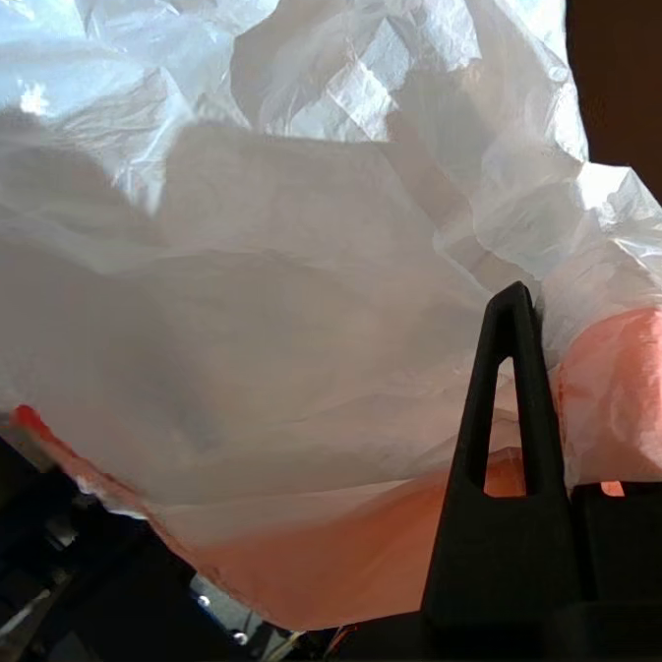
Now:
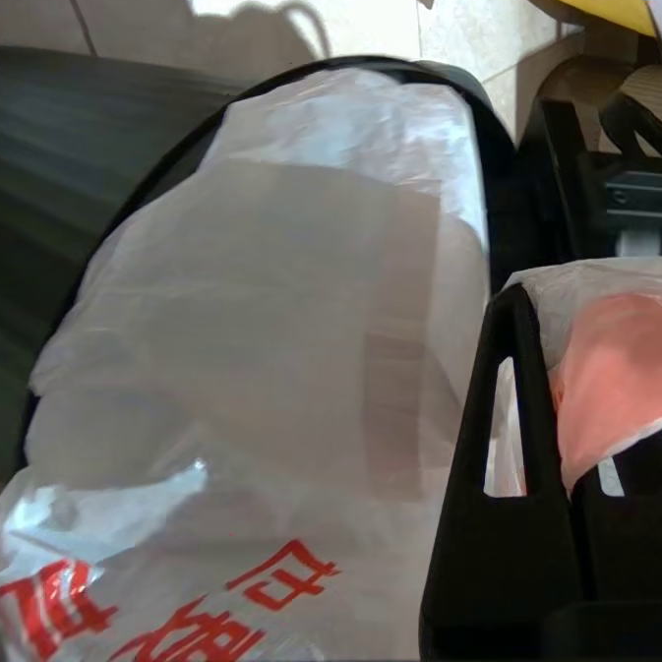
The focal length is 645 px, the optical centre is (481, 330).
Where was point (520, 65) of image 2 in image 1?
out of view
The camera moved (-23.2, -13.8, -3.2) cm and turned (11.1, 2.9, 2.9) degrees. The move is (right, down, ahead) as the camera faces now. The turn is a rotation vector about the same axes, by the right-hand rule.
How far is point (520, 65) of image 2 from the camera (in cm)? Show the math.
Match in image 1: out of view, so can't triangulate
Depth: about 69.0 cm
